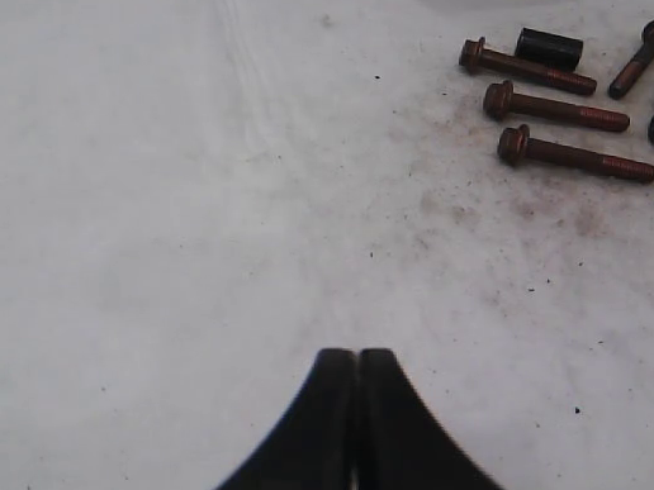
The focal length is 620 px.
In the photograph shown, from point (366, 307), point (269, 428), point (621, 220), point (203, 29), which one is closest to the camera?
point (269, 428)

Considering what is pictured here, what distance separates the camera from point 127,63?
0.313 m

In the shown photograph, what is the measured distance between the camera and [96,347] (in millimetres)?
216

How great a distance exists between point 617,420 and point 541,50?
0.206 metres

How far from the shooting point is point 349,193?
27.1 centimetres

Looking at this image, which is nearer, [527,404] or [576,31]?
[527,404]

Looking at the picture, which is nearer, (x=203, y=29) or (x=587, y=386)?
(x=587, y=386)

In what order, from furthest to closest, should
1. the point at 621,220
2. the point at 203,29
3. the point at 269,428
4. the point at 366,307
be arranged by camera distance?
the point at 203,29 → the point at 621,220 → the point at 366,307 → the point at 269,428

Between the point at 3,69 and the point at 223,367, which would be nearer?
the point at 223,367

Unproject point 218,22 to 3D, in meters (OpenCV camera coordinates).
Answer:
(-0.060, -0.123, 0.343)

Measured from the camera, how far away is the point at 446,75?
332 mm

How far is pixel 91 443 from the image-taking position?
196 mm

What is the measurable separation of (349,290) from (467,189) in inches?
3.15

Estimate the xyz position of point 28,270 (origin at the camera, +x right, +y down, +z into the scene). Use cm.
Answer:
(-10.8, 0.9, 23.3)

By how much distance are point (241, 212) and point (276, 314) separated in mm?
52

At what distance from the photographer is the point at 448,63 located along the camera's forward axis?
0.339 meters

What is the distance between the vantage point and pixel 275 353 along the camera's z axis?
22.0 centimetres

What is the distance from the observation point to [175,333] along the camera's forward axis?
8.72 inches

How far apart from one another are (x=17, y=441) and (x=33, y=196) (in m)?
0.101

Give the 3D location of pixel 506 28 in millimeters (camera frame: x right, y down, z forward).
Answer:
(107, -129, 367)

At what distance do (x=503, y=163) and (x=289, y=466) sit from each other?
240mm

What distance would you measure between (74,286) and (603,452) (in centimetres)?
19.1

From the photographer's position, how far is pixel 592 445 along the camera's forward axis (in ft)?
0.688
